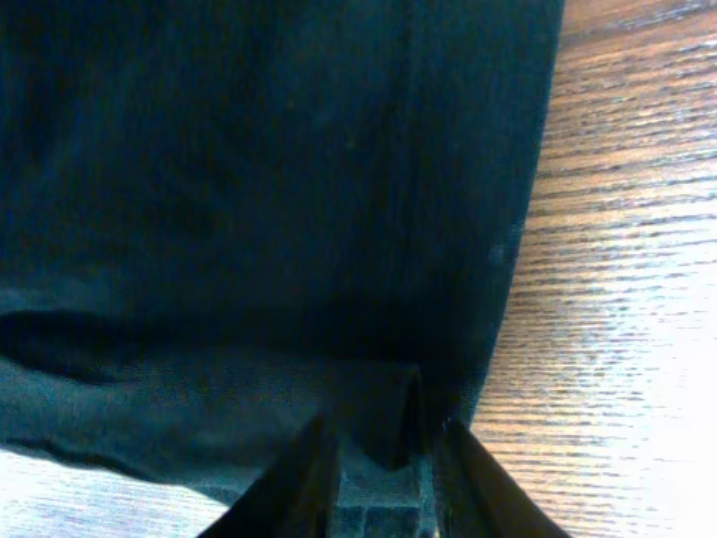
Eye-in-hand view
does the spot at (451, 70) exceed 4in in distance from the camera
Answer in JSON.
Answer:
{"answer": false}
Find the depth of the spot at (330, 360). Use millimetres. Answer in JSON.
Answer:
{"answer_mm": 104}
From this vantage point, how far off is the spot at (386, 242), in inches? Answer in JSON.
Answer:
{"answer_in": 3.6}
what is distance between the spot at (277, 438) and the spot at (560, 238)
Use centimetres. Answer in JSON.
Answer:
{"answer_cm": 8.0}
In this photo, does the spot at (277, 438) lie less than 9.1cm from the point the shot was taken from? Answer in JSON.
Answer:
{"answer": false}
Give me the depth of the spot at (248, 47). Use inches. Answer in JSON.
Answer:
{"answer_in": 3.4}
